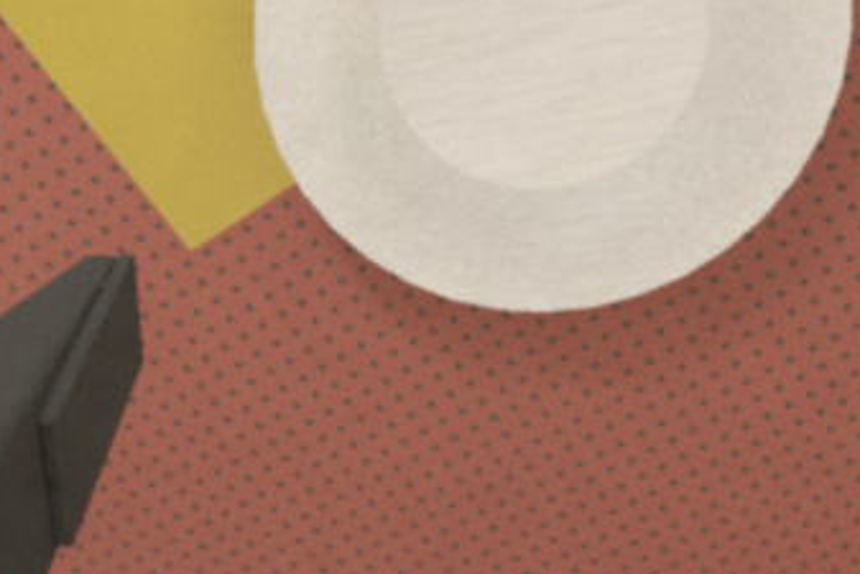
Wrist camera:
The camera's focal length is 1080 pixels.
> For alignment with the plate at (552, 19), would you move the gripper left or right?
Looks like right.
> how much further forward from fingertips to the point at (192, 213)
Approximately 298 millimetres.
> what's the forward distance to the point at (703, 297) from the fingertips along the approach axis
Around 291 millimetres forward.
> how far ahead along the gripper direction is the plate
The plate: 295 millimetres.
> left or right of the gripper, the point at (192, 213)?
Looks like left.
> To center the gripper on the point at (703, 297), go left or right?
Right, that's it.
